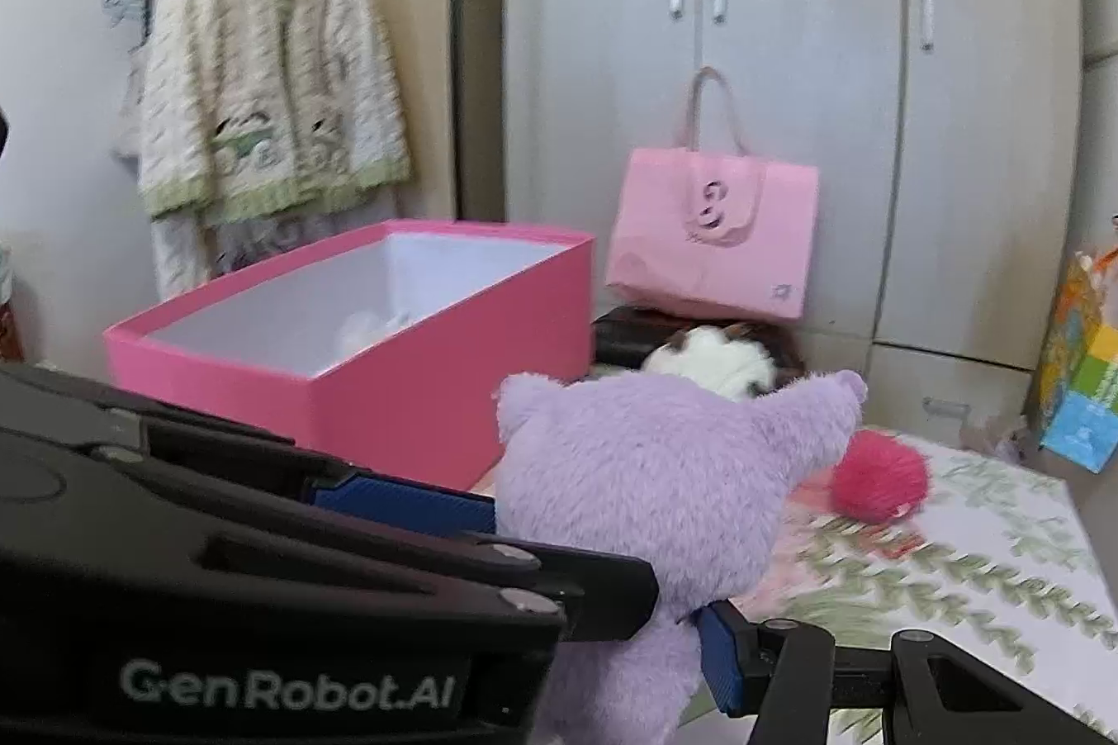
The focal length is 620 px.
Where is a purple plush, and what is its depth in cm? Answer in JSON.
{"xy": [669, 472], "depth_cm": 12.6}
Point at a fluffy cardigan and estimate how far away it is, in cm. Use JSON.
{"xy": [270, 81], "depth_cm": 80.9}
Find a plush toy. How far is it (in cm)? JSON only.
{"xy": [880, 480], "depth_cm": 30.5}
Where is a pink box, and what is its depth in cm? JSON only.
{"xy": [261, 346], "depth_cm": 39.7}
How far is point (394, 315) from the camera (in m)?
0.53
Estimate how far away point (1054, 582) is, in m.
0.27
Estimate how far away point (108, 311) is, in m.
1.16
